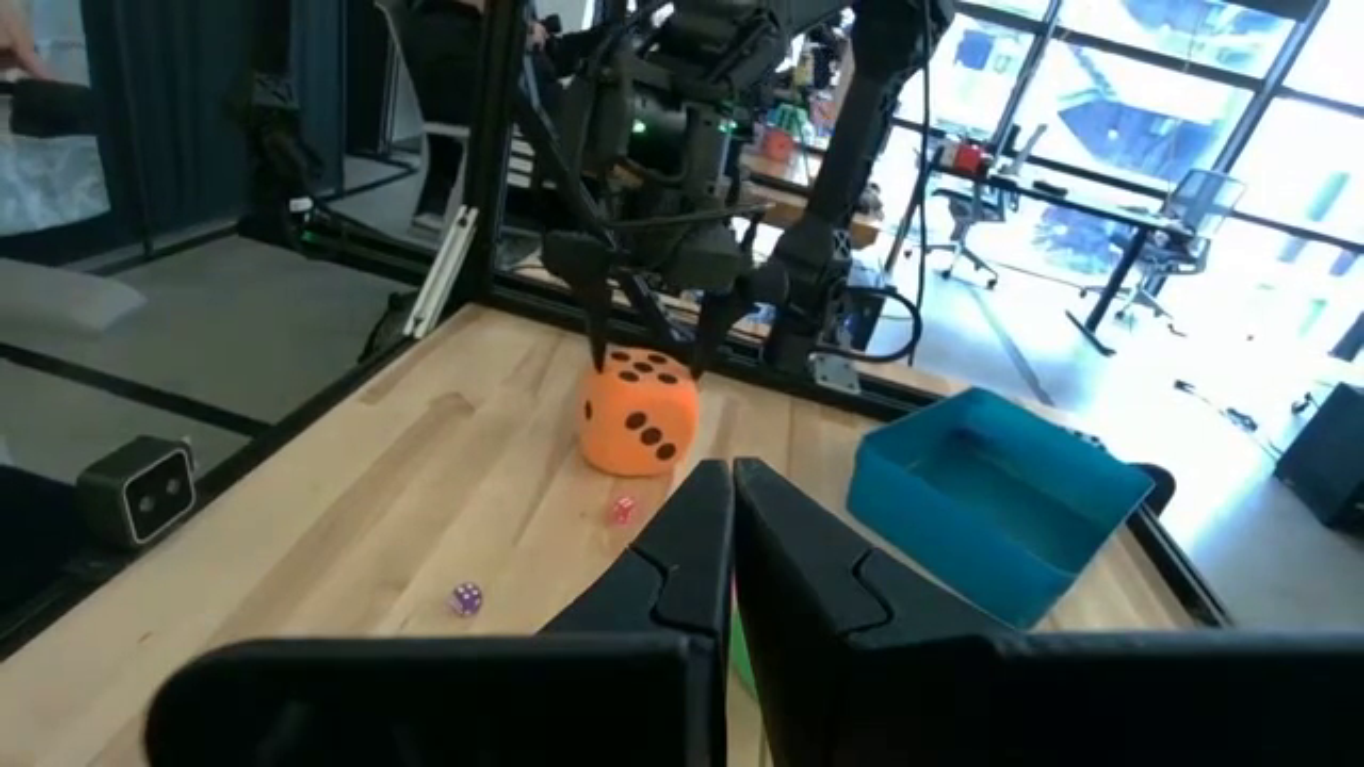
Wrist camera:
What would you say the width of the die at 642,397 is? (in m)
roughly 0.094 m
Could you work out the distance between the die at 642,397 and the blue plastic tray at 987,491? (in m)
About 0.385 m, straight-line.
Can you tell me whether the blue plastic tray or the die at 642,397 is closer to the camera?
Pretty sure it's the die.
